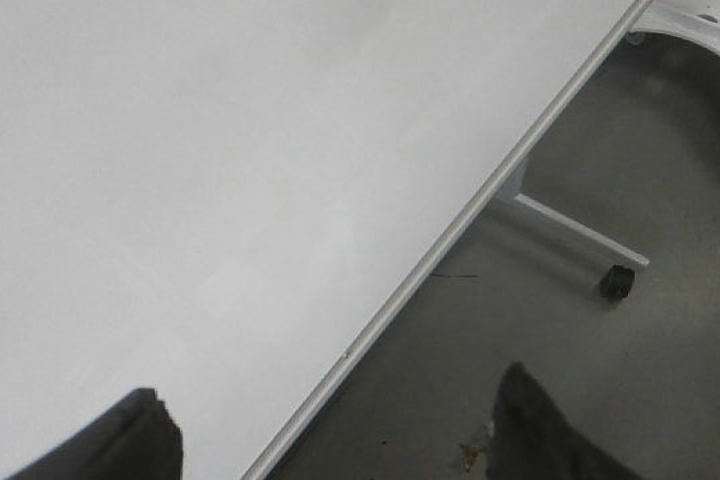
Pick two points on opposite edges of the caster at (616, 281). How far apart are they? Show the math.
Real size ~ 6.7 cm
Opposite edges: (609, 298), (624, 267)
Apparent size = sqrt((624 - 609)**2 + (298 - 267)**2) = 34 px
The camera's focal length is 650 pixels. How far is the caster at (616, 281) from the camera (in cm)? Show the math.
Distance from the camera = focal length * real size / apparent size = 650 * 6.7 / 34 = 128.1 cm
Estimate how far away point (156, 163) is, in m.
0.39
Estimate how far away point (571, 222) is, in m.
1.26
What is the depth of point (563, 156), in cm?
145.8
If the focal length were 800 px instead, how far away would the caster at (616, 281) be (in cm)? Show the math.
Distance from the camera = focal length * real size / apparent size = 800 * 6.7 / 34 = 157.6 cm
